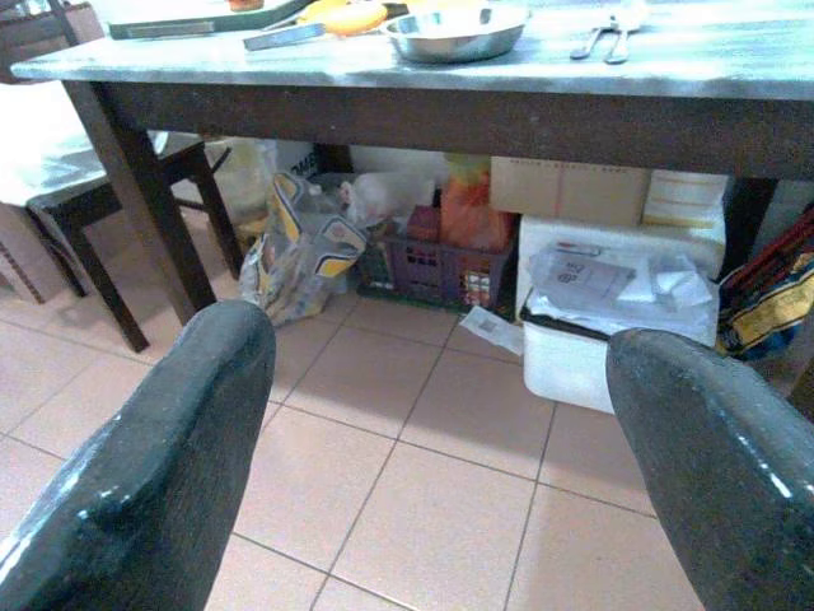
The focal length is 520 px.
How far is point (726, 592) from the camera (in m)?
0.068
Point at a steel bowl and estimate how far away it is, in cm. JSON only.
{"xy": [453, 45], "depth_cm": 50.3}
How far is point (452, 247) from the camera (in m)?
1.206
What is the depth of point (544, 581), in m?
0.809
